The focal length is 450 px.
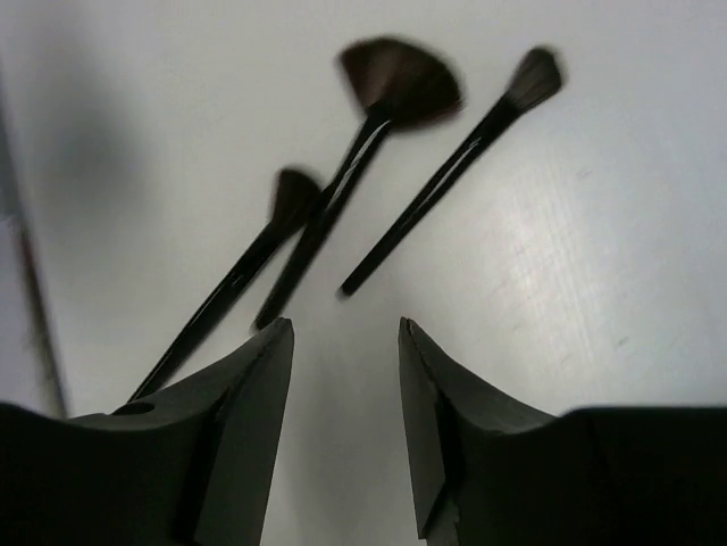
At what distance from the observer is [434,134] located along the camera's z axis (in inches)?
9.91

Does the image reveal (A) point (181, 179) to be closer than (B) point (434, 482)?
No

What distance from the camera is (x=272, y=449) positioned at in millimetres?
122

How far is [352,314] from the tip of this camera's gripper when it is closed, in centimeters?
10.8

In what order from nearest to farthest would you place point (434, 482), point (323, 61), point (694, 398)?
point (434, 482) → point (694, 398) → point (323, 61)

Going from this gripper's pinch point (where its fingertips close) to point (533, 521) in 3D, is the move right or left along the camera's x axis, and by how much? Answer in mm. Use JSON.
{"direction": "right", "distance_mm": 24}

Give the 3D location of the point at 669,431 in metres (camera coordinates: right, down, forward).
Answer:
(0.023, 0.012, 0.033)

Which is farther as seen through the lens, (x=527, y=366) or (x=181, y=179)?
(x=181, y=179)

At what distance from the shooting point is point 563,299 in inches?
9.15

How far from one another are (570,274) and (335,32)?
0.197 meters

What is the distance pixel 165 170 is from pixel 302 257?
117mm

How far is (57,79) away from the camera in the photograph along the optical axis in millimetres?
314

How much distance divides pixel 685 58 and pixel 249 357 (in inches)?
10.25

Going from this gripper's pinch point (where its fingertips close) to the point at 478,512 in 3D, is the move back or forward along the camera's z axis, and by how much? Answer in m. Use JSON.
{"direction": "back", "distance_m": 0.088}

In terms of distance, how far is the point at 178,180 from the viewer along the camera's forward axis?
0.288 m

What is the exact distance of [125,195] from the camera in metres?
0.296

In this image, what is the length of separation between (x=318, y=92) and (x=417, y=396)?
21.9 cm

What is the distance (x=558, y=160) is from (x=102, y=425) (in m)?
0.240

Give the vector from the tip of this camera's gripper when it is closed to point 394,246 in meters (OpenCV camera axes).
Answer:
(0.024, -0.035, 0.101)

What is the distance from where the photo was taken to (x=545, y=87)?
0.233m

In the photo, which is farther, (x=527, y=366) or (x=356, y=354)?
(x=356, y=354)

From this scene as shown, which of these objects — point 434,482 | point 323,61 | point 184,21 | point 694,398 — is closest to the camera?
point 434,482

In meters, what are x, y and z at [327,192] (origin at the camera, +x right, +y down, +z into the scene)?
(-0.021, -0.050, 0.256)

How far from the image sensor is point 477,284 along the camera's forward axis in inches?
9.56

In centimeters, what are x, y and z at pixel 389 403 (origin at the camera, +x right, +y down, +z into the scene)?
(1.4, 6.9, 25.0)

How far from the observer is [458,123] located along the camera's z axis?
249 mm

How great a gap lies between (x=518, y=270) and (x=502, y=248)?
0.047ft
